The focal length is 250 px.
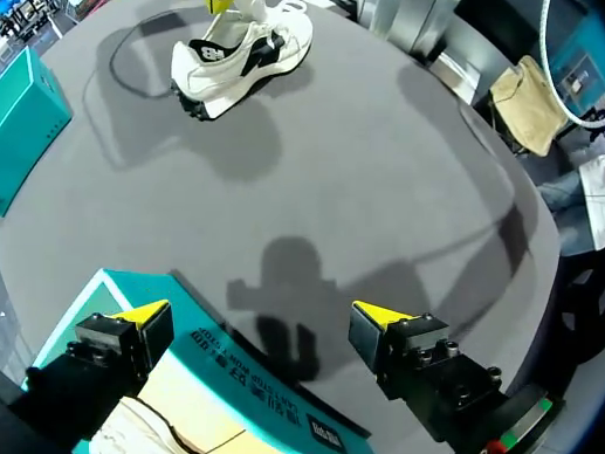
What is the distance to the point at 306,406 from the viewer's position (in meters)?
0.240

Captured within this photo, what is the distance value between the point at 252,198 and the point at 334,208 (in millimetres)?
106

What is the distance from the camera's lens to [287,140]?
0.332 m

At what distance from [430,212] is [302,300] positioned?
0.223 metres

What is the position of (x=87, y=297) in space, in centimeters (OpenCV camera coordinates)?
(-16.6, 5.9, 13.4)

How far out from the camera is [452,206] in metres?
0.342

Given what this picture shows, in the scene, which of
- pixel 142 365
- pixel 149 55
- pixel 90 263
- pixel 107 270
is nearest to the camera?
pixel 142 365

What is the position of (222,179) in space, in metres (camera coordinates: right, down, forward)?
(-0.104, -0.062, 0.310)

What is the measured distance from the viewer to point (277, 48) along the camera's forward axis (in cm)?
30.8

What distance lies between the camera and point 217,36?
27.6cm

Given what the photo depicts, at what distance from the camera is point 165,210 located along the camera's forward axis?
29.3cm

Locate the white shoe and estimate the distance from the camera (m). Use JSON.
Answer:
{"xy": [239, 48], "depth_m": 0.255}

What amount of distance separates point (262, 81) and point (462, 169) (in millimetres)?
373

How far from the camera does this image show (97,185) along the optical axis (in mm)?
285

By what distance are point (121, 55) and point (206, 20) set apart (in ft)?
0.709

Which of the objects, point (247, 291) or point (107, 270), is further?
point (247, 291)

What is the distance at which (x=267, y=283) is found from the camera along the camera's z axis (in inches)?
11.42

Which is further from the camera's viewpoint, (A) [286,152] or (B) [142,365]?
(A) [286,152]
